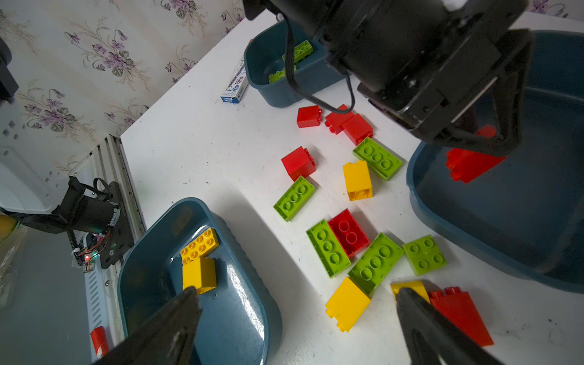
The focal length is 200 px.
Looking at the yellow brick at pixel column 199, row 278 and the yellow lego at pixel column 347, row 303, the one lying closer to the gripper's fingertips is the yellow lego.
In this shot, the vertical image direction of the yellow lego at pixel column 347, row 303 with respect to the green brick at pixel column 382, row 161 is down.
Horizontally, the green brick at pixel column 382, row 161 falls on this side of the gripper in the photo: right
